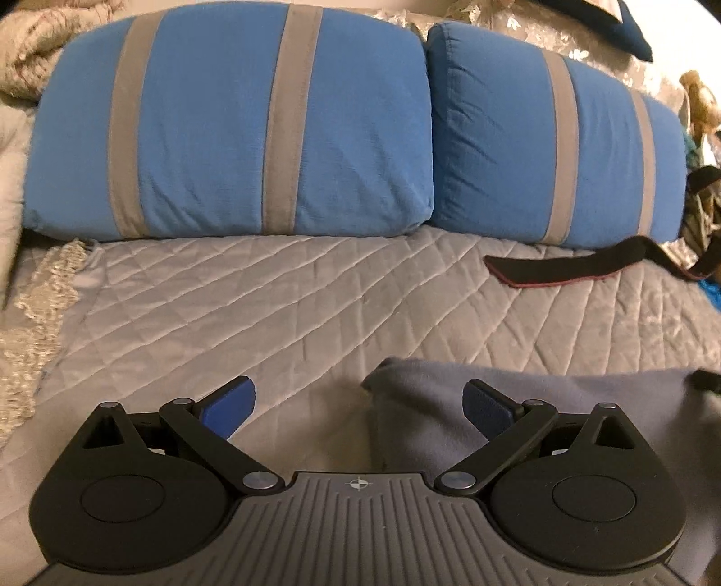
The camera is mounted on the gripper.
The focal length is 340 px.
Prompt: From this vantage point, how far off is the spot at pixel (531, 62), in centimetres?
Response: It's roughly 34.1cm from the lens.

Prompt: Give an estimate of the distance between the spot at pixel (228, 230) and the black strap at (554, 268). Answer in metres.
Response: About 0.428m apart.

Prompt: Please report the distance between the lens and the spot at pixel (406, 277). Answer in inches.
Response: 13.6in.

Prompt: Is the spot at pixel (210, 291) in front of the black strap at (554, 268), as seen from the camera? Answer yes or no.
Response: yes

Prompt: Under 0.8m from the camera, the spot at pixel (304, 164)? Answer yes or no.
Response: yes

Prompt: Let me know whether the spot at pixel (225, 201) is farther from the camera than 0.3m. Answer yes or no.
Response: yes

